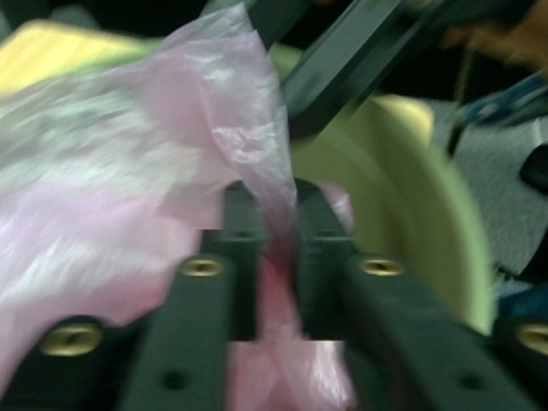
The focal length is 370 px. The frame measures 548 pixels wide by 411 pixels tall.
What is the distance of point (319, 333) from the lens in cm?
8.4

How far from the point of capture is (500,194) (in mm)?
1219

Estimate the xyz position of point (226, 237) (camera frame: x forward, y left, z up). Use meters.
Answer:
(0.080, 0.010, -0.007)

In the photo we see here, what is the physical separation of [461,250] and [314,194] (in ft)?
0.236

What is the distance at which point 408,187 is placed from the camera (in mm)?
173

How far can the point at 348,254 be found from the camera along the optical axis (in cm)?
8.0

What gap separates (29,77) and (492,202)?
1.245 metres

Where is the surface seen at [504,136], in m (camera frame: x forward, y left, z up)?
(1.365, -0.796, 0.242)

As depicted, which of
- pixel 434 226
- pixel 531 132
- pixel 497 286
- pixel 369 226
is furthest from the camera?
pixel 531 132

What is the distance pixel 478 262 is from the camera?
134mm

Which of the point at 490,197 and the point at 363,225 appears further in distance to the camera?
the point at 490,197

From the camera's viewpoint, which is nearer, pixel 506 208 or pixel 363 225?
pixel 363 225

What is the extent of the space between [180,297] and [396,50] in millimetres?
84

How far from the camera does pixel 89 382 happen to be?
50 mm

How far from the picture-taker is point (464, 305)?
12.8 centimetres

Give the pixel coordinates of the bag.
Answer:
(89, 197)

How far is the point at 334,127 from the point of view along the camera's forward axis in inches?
7.77

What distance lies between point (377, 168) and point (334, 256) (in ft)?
0.385
